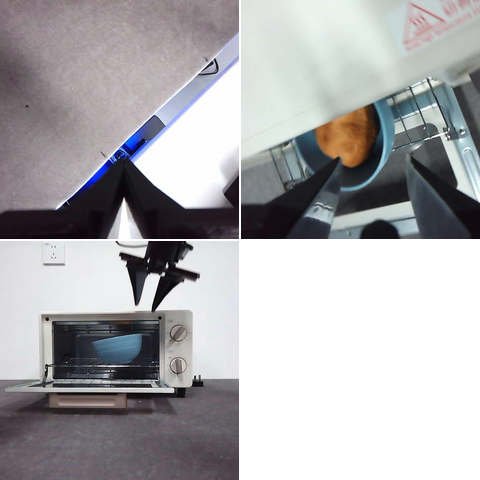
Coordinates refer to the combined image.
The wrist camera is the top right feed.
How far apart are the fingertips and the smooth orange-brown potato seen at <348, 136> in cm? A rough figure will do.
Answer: 10
